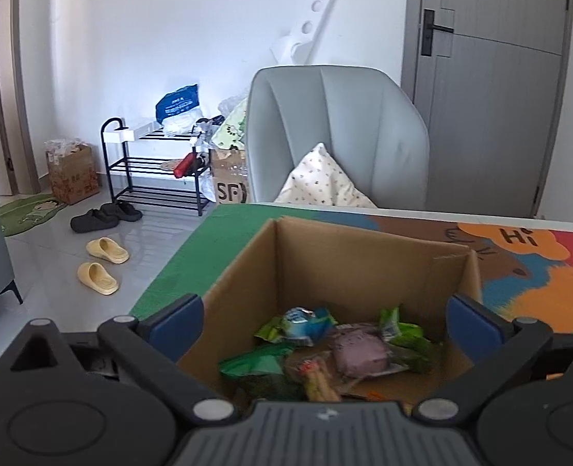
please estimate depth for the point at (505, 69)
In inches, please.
60.5 inches

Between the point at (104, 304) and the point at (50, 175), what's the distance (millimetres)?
1273 millimetres

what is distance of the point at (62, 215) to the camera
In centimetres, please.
207.2 centimetres

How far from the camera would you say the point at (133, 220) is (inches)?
79.6 inches

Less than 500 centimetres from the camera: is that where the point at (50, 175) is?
yes

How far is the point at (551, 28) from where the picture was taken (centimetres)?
136.2 centimetres

